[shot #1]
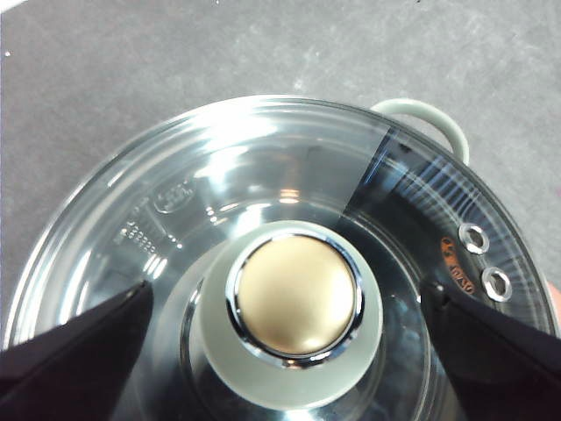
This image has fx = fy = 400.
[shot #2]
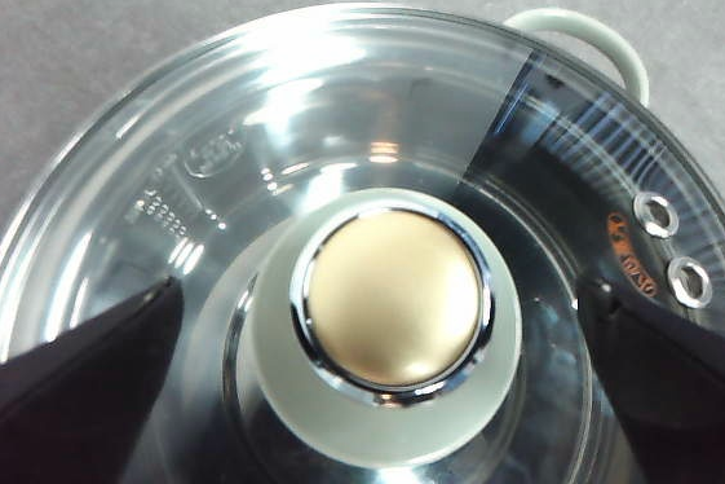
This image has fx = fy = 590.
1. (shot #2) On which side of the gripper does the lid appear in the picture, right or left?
Right
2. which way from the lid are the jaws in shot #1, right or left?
Left
